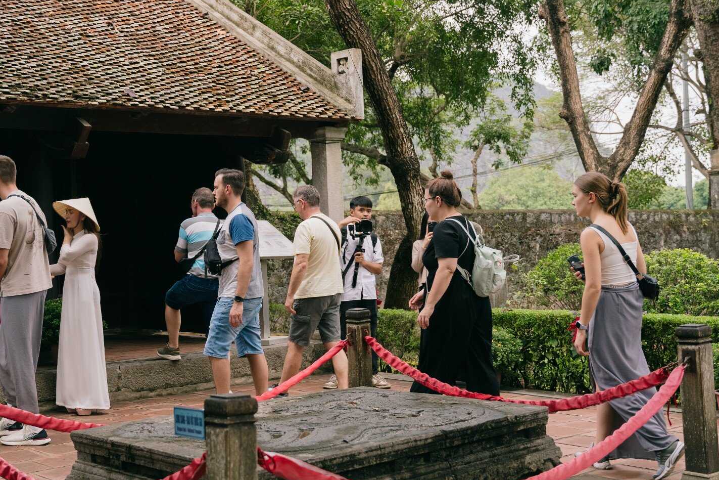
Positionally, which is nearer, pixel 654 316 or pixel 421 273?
pixel 421 273

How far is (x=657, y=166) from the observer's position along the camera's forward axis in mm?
31614

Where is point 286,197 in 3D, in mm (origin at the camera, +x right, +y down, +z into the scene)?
(-1826, -1053, 23762)

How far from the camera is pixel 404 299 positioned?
12.4m

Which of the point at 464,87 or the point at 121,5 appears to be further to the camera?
the point at 464,87

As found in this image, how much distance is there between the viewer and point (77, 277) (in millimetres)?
7461

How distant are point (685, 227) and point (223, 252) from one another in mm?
15949

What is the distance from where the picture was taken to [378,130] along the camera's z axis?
22182 millimetres

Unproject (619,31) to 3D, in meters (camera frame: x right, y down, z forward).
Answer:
(5.77, -4.67, 22.34)

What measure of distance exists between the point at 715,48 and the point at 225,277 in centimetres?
1583

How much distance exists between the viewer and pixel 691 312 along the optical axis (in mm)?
9761

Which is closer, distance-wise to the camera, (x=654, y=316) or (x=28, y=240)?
(x=28, y=240)

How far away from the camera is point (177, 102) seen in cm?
1042

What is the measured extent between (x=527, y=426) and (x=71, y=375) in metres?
4.12

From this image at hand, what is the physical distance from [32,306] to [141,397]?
2688 millimetres

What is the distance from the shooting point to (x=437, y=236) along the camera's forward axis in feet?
20.2

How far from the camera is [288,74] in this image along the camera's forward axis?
1272cm

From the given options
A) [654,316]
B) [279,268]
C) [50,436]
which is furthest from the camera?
[279,268]

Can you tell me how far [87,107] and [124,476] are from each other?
619 centimetres

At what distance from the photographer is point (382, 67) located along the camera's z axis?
462 inches

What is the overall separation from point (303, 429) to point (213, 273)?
3.11 metres

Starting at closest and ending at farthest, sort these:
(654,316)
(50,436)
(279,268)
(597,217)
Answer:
(597,217), (50,436), (654,316), (279,268)

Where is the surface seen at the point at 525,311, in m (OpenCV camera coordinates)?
(1.60, 0.70, 9.56)
